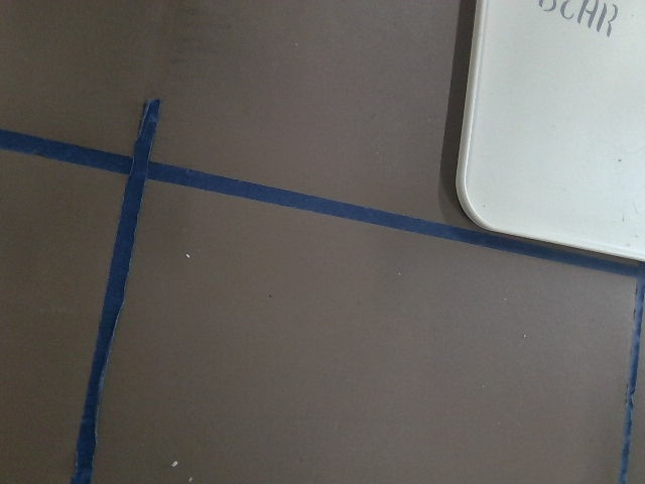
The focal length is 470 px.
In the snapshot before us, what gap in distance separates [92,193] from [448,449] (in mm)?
275

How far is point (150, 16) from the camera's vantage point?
258 mm

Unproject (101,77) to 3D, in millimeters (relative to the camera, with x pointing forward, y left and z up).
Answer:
(248, 118, 89)

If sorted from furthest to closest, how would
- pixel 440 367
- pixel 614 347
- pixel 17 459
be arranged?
pixel 614 347 → pixel 440 367 → pixel 17 459

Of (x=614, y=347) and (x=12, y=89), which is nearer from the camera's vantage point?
(x=12, y=89)

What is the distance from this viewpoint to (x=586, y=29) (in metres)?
0.370

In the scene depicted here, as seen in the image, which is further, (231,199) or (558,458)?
(558,458)

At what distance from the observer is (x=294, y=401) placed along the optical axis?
0.923ft

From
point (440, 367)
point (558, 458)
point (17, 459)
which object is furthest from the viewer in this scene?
point (558, 458)

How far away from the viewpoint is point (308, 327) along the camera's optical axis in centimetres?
28.5

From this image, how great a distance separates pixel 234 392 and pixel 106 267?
99mm

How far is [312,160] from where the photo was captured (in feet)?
0.948

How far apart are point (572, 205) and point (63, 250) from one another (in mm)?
347

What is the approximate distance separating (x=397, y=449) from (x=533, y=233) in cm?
17.9

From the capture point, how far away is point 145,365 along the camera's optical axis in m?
0.252

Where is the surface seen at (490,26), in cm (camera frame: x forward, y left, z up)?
(33.7, -12.0, 15.7)

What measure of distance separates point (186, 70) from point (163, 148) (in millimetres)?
47

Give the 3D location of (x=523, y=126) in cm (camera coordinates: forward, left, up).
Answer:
(34.5, -14.7, 8.7)

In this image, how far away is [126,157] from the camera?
252 millimetres

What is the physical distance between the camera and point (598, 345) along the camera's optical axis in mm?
370

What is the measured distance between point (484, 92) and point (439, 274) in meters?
0.134

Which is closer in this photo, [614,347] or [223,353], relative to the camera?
[223,353]

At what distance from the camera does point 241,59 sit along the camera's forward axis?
0.902 ft
